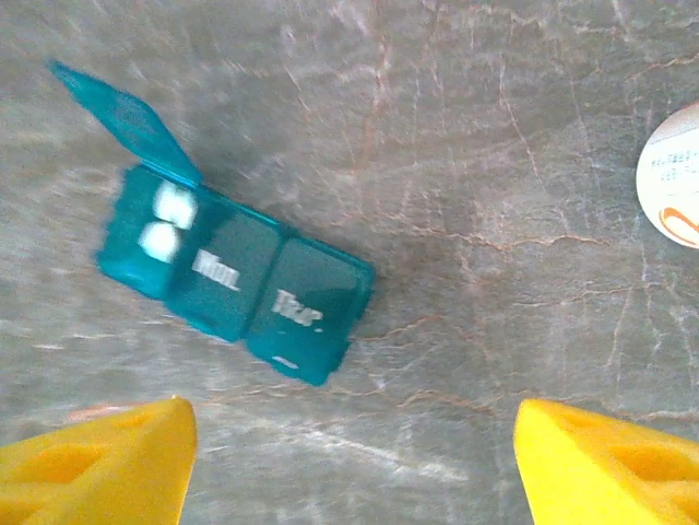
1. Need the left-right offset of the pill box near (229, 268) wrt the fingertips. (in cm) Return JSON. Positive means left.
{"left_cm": 3.8}
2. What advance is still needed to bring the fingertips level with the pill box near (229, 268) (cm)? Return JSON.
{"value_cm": 4.5}
